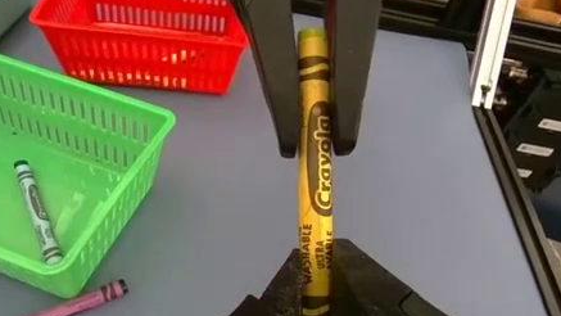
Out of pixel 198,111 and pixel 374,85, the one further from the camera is pixel 374,85.
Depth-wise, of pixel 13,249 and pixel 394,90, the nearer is pixel 13,249.
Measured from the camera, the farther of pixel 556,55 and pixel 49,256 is pixel 556,55.
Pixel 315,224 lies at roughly 100 mm from the camera.
